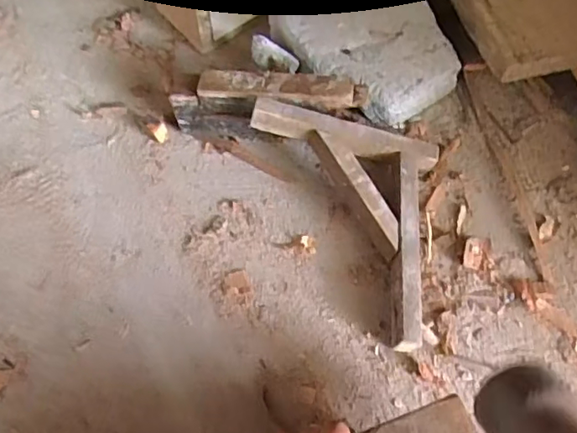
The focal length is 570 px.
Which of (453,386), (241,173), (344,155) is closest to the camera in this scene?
(453,386)

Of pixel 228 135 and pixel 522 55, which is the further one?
pixel 228 135

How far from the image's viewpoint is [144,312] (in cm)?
56.5

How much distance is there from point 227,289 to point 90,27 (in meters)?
0.41

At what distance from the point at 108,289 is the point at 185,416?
152mm

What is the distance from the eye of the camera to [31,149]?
658 millimetres

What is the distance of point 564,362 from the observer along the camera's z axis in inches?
20.62

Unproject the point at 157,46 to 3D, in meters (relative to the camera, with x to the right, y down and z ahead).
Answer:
(-0.165, -0.214, 0.718)

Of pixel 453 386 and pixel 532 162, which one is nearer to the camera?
pixel 453 386

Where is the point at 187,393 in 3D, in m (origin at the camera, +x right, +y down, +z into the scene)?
(-0.093, 0.163, 0.526)

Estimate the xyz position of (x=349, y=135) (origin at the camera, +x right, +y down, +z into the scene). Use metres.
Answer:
(0.063, -0.084, 0.589)

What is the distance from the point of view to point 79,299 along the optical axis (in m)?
0.57

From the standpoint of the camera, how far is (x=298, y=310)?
0.56m

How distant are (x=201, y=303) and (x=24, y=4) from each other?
496 mm

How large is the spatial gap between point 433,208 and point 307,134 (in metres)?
0.15

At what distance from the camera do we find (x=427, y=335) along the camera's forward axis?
53.9 cm

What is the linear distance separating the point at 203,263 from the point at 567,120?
43.8 cm

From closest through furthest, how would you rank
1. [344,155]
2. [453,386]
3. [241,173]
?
1. [453,386]
2. [344,155]
3. [241,173]

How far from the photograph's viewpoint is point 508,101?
0.66m

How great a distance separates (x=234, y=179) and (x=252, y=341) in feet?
0.61

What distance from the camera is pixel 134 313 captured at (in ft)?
1.85

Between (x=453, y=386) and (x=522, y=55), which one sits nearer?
(x=453, y=386)

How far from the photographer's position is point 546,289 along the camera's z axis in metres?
0.56
